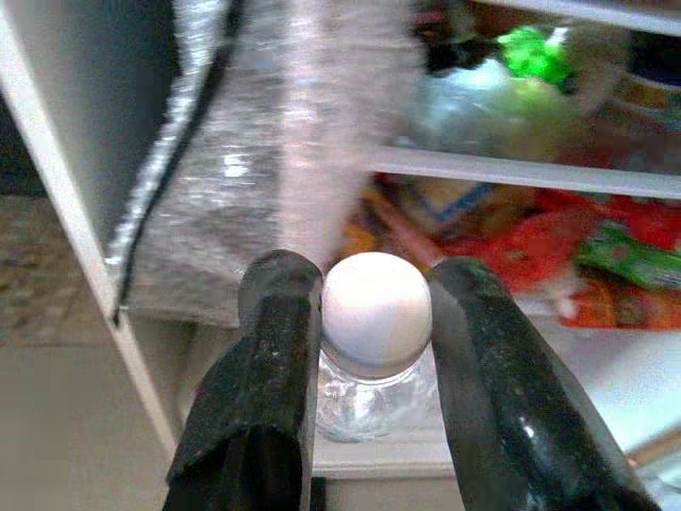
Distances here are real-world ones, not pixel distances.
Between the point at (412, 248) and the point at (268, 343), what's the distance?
0.520 metres
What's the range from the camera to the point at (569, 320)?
0.583 metres.
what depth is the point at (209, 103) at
Looks like 0.210 metres.
